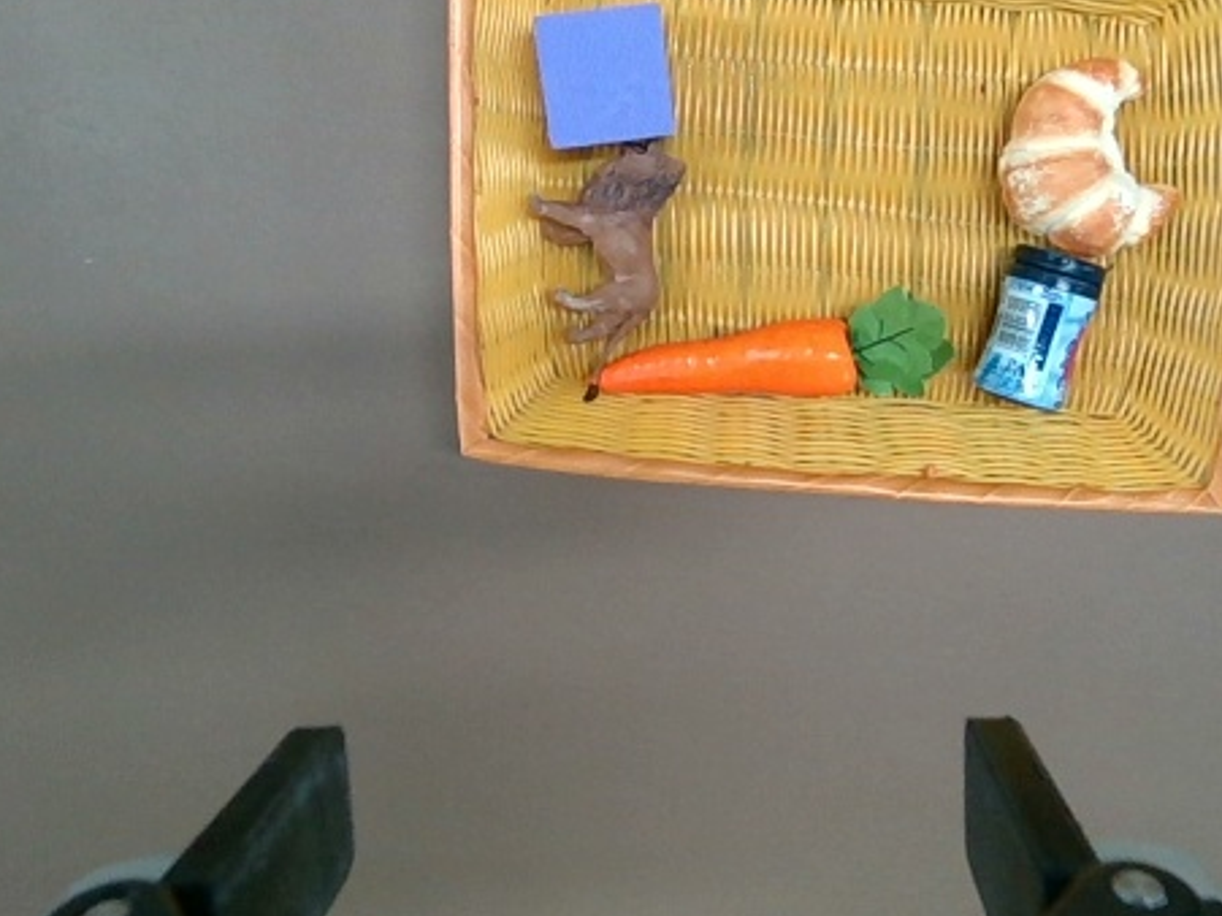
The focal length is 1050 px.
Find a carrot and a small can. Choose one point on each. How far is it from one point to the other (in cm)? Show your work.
Carrot: at (890, 345), depth ≈ 54.0 cm
Small can: at (1052, 285), depth ≈ 52.6 cm
Difference across the image ≈ 8.5 cm
Depth difference = 54.0 − 52.6 = 1.4 cm
Total distance = √(difference across the image² + depth difference²) = √(8.5² + 1.4²) = 8.6 cm
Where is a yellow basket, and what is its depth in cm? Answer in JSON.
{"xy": [860, 28], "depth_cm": 54.4}
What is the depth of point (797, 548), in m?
0.587
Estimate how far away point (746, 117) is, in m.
0.552
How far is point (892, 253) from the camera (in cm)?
56.2
